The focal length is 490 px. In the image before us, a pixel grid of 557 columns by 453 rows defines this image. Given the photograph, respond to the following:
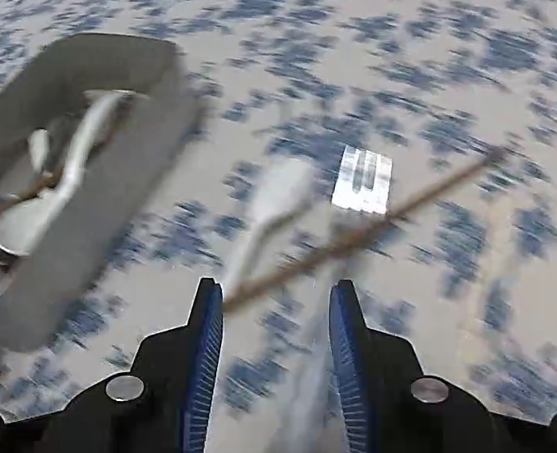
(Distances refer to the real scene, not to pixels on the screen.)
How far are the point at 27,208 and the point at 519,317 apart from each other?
0.276 m

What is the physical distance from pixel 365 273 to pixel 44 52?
27.1 cm

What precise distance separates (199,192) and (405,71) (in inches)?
6.95

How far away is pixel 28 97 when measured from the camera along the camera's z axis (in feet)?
1.033

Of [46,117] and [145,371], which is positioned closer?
[145,371]

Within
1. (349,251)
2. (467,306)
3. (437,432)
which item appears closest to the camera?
(437,432)

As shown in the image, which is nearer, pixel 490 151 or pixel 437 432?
pixel 437 432

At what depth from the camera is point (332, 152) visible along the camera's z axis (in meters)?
0.299

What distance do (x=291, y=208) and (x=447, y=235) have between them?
0.087m

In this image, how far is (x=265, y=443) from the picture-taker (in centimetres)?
20.2

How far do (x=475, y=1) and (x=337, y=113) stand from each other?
212 mm

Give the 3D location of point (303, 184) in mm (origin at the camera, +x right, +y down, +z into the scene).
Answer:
(14, -24, 276)

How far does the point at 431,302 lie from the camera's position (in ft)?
0.766

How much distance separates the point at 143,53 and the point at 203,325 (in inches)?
10.53

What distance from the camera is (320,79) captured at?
34.4cm

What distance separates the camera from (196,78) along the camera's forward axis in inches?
14.10

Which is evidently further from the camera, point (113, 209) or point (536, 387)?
point (113, 209)

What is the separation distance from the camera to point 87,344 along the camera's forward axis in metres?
0.236

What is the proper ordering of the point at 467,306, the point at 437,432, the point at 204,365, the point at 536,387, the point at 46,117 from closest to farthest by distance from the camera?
the point at 437,432, the point at 204,365, the point at 536,387, the point at 467,306, the point at 46,117

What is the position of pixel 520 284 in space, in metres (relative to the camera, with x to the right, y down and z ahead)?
(0.125, 0.032, 0.232)

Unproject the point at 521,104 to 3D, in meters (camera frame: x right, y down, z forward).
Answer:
(0.173, -0.083, 0.310)

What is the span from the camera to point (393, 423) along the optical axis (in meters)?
0.074

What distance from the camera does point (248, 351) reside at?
0.749 ft
